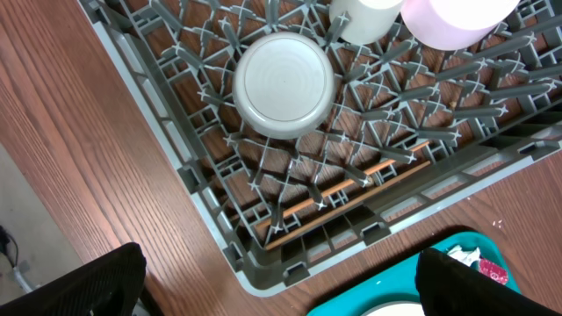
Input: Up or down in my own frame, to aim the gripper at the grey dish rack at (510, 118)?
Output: down
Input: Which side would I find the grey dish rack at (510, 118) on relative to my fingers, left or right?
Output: right
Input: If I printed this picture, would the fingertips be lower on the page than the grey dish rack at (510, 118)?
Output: yes
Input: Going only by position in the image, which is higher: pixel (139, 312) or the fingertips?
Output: the fingertips
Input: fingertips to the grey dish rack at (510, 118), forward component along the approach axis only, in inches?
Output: 11.5
